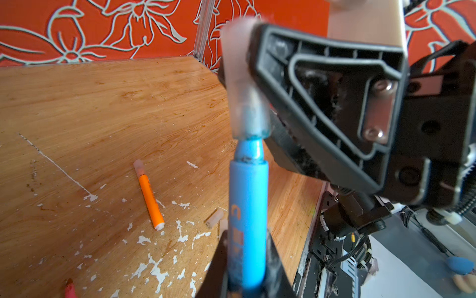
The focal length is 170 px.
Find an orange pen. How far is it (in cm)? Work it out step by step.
Location: (149, 200)
Edges: (137, 159), (160, 229)
Size in pixels = sqrt((160 - 137)^2 + (229 - 159)^2) = 74 px
Actual size: about 13.6 cm
Distance from the camera = focal length * actual size / size in pixels = 170 * 13.6 / 74 = 31.2 cm
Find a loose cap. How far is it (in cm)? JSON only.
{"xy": [214, 219], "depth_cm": 31.6}
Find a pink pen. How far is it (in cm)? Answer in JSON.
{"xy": [69, 288], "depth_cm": 19.9}
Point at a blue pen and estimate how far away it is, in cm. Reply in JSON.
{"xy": [248, 219], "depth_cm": 5.9}
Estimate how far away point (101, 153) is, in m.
0.320
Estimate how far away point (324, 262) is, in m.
0.351
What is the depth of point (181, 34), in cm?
68.4
